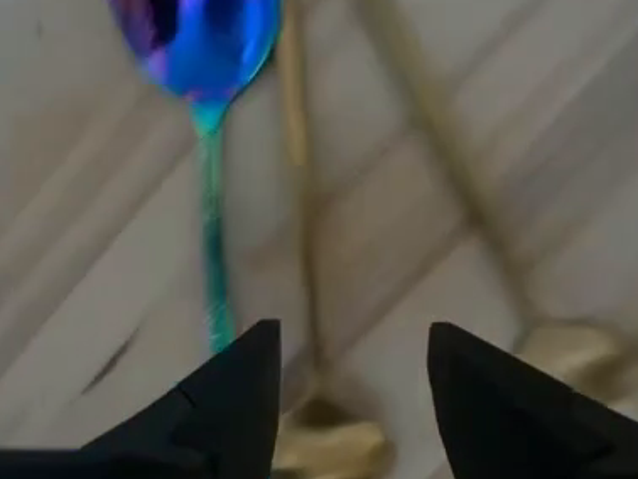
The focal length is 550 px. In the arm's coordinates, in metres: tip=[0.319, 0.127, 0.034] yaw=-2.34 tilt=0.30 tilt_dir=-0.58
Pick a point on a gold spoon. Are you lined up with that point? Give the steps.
Gold spoon: pixel (335, 447)
Spot straight below the gripper: (361, 321)
Gap right in the image ≈ -0.007 m
Gap up in the image ≈ -0.035 m
Image right, in the arm's axes = (cos(yaw), sin(yaw)) = (cos(-2.34), sin(-2.34)) = (-0.696, -0.718)
Image up, in the arm's axes = (-sin(yaw), cos(yaw)) = (0.718, -0.696)
Move = gap right · image right + gap up · image up = -0.007 · (-0.696, -0.718) + (-0.035) · (0.718, -0.696) = (-0.020, 0.029) m
Goal = tip + move = (0.319, 0.127) + (-0.020, 0.029) = (0.299, 0.156) m
Distance to move = √((-0.020)² + 0.029²) = 0.035 m
Lined up (within 0.02 m)? 0.035 ≥ 0.02, so no
